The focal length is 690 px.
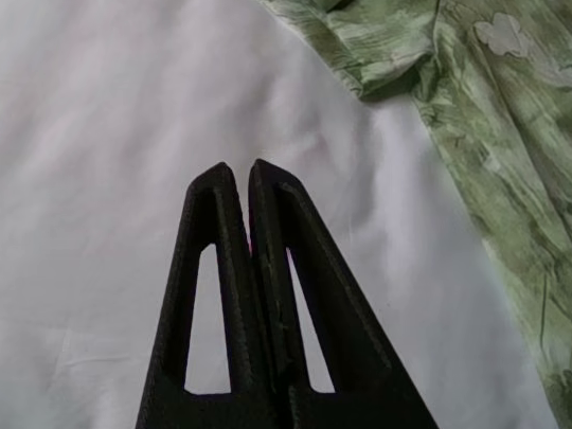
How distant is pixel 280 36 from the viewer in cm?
44.8

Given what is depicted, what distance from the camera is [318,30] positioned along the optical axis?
0.458m

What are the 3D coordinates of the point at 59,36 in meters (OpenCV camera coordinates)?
(-0.137, -0.108, 0.399)

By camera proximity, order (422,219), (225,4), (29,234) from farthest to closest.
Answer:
(225,4) → (422,219) → (29,234)

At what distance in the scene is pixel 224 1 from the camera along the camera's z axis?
1.510 ft

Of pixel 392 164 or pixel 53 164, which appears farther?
pixel 392 164

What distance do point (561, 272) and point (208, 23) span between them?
0.831 ft

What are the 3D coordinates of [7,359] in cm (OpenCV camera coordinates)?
(-11.7, 6.1, 27.2)

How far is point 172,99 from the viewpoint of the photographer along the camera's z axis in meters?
0.390

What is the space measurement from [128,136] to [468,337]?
0.654 ft

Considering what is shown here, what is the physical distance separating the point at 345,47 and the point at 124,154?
172mm

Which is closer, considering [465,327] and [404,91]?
[465,327]

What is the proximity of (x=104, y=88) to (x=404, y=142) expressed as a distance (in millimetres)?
176

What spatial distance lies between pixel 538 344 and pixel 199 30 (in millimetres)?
266

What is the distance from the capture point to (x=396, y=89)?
43.7cm

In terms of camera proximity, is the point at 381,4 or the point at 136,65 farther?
the point at 381,4

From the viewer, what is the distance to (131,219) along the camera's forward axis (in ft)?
1.087

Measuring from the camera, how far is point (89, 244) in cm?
31.6

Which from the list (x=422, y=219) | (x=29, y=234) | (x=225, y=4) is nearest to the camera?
(x=29, y=234)

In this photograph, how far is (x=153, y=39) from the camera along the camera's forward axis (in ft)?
1.371

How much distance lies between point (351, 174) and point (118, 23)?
0.174m

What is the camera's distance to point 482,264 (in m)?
0.364

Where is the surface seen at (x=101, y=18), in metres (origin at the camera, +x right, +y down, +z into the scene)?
(-0.117, -0.123, 0.419)
